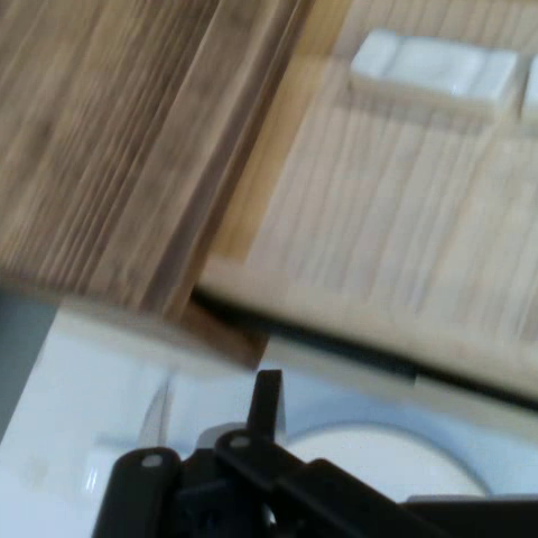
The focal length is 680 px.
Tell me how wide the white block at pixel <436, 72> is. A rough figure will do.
approx. 44 mm
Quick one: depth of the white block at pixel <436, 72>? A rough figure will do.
approx. 448 mm
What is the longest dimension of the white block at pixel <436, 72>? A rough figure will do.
approx. 107 mm
